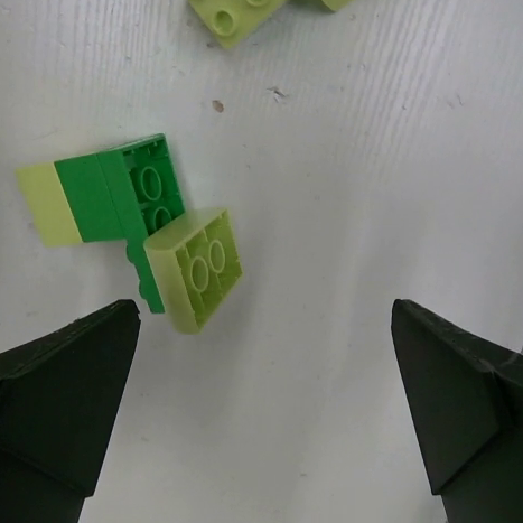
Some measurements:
Input: Locate a pale yellow-green brick and estimate the distance from the camera (m).
Output: <198, 265>, 0.157 metres
Input: Point to a dark green brick.
Output: <130, 193>
